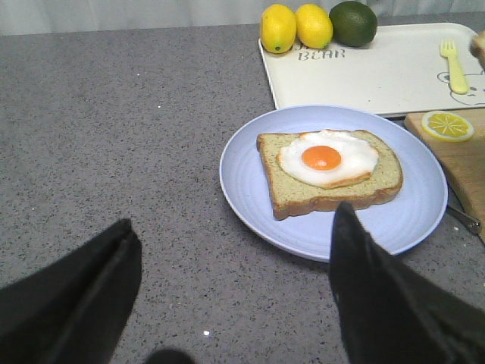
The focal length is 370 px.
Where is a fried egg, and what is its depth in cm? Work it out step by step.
Pixel: (327, 158)
Edge pixels: (276, 158), (377, 158)
Span in the image = 377 − 276 = 101 px
Actual span ≈ 10.2 cm
Distance from the camera = focal length × actual span / span in the image = 370 × 10.2 / 101 = 37.4 cm
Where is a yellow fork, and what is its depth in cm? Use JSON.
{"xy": [449, 51], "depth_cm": 61.0}
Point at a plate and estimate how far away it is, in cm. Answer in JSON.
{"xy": [399, 223], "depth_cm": 35.5}
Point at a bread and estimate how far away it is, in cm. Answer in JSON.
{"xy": [293, 197], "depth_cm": 35.8}
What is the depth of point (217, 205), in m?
0.38
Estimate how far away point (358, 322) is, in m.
0.09
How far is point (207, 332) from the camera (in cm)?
28.8
